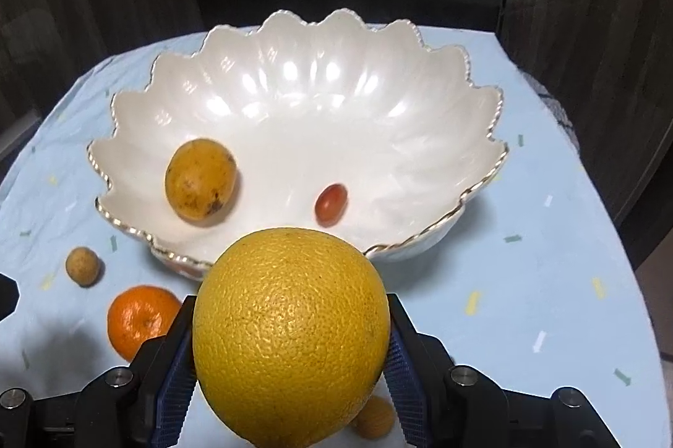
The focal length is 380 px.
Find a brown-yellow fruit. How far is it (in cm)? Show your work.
Position in the image: (201, 179)
Endpoints: (167, 168), (236, 195)
Size in pixels = √((236 - 167)² + (195 - 168)²) = 74 px
Physical size ≈ 5.0 cm
Depth = focal length · physical size / size in pixels = 380 · 5.0 / 74 = 25.7 cm
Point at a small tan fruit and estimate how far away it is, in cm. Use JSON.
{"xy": [84, 266], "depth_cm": 23.0}
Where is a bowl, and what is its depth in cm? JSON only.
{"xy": [316, 86], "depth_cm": 33.8}
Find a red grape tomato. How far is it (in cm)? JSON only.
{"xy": [331, 204], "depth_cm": 24.0}
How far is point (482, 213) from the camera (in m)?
0.239
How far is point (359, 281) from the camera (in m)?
0.090
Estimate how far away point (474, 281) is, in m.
0.208
